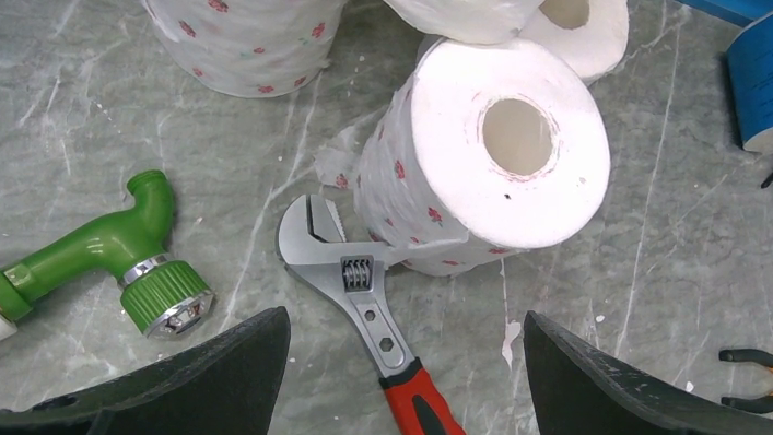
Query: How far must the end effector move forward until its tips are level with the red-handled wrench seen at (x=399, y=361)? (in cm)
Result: 6.0 cm
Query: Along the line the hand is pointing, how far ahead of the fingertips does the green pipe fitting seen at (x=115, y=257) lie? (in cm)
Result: 7.0 cm
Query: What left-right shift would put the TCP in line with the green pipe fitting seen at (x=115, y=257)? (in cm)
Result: Left 15.0 cm
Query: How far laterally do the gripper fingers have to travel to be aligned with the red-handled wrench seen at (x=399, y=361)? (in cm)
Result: Left 1.0 cm
